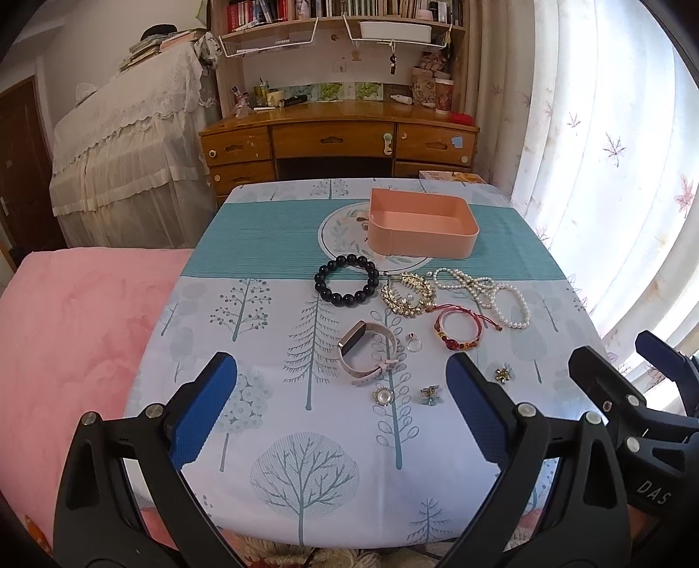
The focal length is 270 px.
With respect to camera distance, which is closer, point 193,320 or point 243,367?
point 243,367

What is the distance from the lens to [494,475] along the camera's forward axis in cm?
17.2

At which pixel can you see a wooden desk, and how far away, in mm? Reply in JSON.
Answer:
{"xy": [341, 144], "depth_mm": 970}

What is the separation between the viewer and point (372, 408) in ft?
0.788

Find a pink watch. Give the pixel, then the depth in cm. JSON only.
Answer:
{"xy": [367, 351], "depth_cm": 28.8}

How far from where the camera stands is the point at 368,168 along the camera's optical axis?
3.438 feet

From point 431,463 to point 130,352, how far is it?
1.859 feet

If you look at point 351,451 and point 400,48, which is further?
point 400,48

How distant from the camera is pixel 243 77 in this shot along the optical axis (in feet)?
3.771

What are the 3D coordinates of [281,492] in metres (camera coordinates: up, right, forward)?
(-0.197, -0.055, 0.178)

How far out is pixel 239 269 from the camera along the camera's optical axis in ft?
1.281

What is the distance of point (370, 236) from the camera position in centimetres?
40.1

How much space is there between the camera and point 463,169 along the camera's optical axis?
0.980 meters

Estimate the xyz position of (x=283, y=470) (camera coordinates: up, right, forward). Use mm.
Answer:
(-181, -55, 195)

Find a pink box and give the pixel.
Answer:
(421, 227)

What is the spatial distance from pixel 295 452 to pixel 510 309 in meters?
0.318

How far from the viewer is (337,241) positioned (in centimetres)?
43.0

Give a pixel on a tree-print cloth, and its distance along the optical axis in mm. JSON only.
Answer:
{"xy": [305, 463], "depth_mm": 201}

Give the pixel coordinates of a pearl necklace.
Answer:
(485, 291)

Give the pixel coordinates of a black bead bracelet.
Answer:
(347, 279)

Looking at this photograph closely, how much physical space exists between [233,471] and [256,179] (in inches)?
44.37

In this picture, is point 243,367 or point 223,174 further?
point 223,174

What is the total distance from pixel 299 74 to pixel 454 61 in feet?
2.734
